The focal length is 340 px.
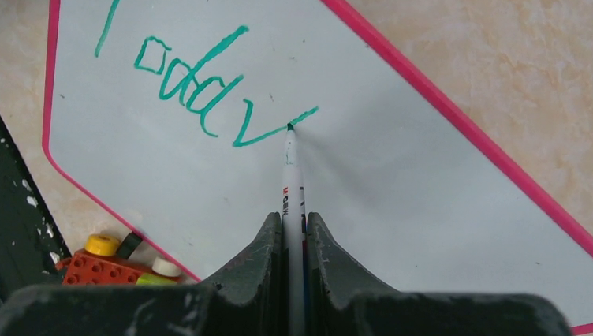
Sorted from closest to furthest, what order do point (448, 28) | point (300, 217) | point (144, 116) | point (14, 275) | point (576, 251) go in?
point (300, 217)
point (576, 251)
point (144, 116)
point (14, 275)
point (448, 28)

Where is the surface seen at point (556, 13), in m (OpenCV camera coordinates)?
(0.331, -0.198, 0.422)

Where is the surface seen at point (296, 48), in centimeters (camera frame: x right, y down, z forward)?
(0.0, -5.4, 15.4)

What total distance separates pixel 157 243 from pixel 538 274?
293 mm

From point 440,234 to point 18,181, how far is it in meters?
0.38

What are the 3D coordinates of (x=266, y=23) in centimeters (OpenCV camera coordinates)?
(-1.3, -6.5, 15.3)

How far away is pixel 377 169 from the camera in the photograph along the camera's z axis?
177 millimetres

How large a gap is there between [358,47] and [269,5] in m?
0.04

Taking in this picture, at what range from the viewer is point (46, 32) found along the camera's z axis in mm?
339

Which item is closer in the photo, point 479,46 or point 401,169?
point 401,169

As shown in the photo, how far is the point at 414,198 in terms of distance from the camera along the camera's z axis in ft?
0.59

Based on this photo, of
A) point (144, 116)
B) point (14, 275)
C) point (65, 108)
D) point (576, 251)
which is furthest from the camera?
point (14, 275)

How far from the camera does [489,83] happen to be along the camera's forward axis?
406mm

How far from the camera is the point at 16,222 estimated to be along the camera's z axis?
0.33m

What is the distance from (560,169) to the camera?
0.42m

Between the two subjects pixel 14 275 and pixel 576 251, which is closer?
pixel 576 251

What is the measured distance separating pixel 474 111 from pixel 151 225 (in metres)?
0.37

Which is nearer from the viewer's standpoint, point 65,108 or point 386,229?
point 386,229

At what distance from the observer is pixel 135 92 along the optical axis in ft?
0.70

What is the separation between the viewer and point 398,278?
0.22 meters

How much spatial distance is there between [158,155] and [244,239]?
8.7 centimetres

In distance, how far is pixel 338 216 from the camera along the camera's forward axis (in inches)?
8.23

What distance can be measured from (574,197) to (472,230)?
35.5cm
